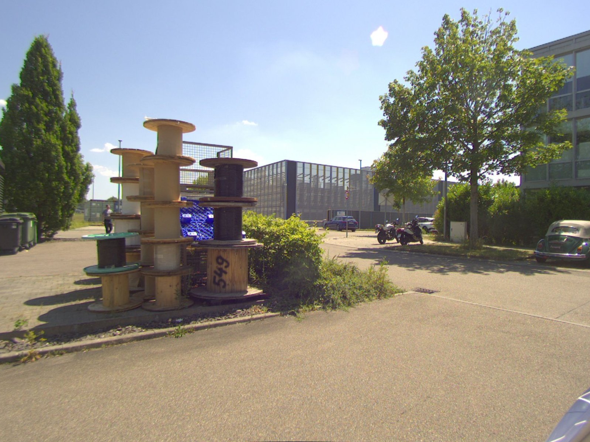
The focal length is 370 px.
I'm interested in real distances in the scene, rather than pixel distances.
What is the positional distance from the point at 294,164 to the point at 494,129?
123 ft

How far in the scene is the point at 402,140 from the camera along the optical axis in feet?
54.3

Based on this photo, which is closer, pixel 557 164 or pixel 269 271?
pixel 269 271

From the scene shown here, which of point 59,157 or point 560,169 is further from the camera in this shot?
point 560,169

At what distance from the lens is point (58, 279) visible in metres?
7.86

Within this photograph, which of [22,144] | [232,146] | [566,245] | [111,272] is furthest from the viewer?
[22,144]

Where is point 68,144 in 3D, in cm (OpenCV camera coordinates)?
(-1095, -355, 1768)

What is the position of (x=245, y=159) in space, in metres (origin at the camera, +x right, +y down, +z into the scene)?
(-0.82, -0.97, 5.99)

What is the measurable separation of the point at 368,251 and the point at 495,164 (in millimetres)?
6302

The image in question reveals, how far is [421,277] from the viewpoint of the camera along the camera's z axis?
8.98m

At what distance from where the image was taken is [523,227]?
18.6 metres

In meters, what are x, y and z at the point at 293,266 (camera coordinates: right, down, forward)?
(-0.03, 0.74, 6.17)

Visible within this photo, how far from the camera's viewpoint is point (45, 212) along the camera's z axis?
655 inches

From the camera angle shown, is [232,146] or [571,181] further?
[571,181]

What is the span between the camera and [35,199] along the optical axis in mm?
16454

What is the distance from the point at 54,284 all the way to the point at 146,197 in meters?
3.05

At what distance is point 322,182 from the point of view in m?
53.9

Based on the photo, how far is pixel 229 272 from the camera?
20.0ft

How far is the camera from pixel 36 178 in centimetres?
1614

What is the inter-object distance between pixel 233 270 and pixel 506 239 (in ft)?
58.1

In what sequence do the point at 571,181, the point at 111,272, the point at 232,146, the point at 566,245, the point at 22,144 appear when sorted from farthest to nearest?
the point at 571,181, the point at 22,144, the point at 566,245, the point at 232,146, the point at 111,272

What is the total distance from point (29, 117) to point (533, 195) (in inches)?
946

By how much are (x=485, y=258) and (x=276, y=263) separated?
895cm
